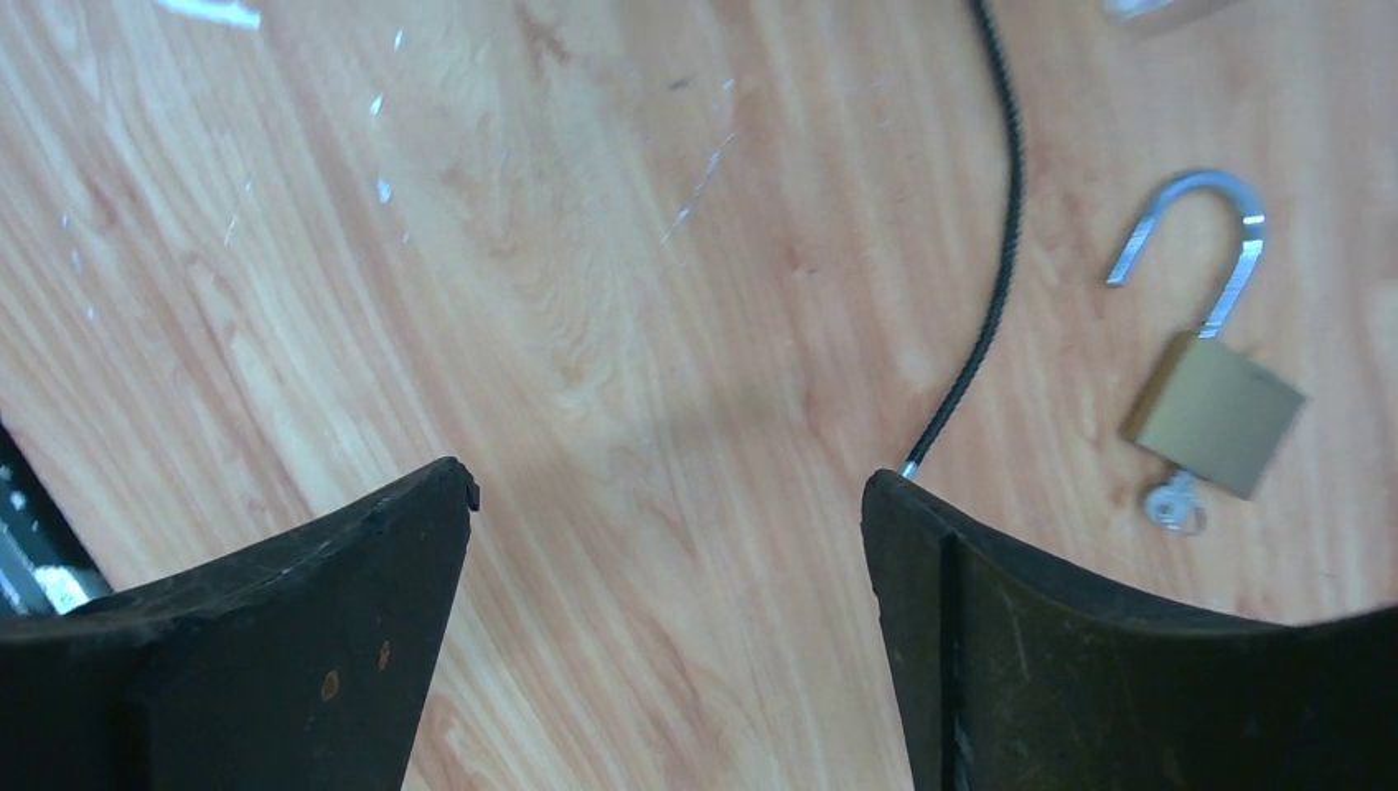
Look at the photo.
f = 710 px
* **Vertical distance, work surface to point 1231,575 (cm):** 0.0
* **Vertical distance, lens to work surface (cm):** 25.1
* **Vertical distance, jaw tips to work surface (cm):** 11.0
